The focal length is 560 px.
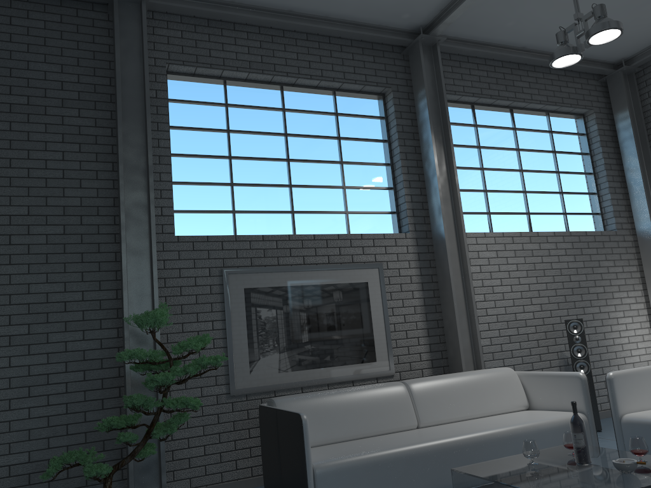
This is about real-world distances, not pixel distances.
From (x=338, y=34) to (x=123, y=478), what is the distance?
13.7 feet

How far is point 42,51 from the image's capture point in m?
4.39

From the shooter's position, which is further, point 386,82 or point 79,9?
point 386,82

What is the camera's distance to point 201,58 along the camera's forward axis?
490 cm

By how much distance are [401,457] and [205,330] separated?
6.12 feet

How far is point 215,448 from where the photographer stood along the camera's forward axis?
431cm

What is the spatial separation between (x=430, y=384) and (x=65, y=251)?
2911 mm

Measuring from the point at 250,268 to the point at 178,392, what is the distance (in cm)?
112

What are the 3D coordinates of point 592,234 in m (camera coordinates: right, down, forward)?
(3.01, -0.11, 6.35)

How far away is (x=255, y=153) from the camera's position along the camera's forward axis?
5.14 metres

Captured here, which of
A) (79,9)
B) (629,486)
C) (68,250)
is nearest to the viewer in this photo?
(629,486)

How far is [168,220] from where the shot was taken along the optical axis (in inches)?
178

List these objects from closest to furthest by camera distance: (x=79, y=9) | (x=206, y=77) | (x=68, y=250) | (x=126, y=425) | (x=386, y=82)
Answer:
(x=126, y=425) < (x=68, y=250) < (x=79, y=9) < (x=206, y=77) < (x=386, y=82)

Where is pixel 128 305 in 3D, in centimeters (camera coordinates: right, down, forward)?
(-142, 44, 406)

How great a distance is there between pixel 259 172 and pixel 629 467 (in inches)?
143

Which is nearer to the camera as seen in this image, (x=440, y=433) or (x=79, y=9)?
(x=440, y=433)

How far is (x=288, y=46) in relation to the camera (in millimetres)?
5276

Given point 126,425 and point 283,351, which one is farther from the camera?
point 283,351

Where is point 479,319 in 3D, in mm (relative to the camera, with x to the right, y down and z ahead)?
(1507, 737, 5512)

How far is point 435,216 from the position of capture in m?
5.31

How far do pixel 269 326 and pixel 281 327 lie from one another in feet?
0.32

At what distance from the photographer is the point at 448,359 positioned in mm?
5160

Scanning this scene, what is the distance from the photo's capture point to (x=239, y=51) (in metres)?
5.06
